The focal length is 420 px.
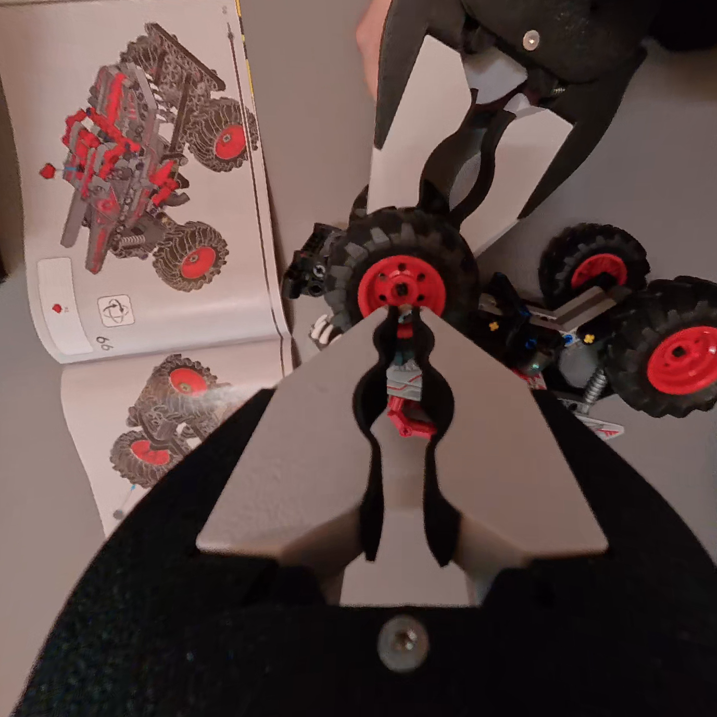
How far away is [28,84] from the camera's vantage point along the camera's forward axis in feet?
0.802

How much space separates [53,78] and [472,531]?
308 mm

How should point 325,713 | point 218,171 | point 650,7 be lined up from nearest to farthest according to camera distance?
point 325,713 < point 650,7 < point 218,171

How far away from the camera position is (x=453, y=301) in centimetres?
14.3

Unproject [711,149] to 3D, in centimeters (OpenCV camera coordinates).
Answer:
(22.4, -13.2, 23.8)

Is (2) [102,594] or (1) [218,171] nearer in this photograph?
(2) [102,594]

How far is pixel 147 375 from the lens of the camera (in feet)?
0.833

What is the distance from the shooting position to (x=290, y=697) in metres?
0.047

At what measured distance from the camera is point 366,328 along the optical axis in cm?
12.1

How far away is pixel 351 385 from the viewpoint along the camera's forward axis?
0.324ft

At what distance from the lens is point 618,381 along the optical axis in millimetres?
155

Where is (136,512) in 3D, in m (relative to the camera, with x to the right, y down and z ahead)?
(-0.036, 0.026, 0.076)

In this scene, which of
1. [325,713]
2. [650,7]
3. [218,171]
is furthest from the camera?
[218,171]

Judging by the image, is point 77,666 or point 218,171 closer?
point 77,666

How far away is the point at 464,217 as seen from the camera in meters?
0.177

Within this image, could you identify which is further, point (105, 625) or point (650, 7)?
point (650, 7)

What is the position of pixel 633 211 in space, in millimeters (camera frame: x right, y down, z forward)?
(175, -93, 244)

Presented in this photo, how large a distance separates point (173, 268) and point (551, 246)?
0.220 meters

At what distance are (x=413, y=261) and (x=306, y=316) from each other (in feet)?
0.424

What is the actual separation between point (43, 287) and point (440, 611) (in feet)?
0.871

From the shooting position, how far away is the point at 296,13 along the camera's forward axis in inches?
9.31

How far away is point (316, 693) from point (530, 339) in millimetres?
162

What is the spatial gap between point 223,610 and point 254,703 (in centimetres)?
1.5
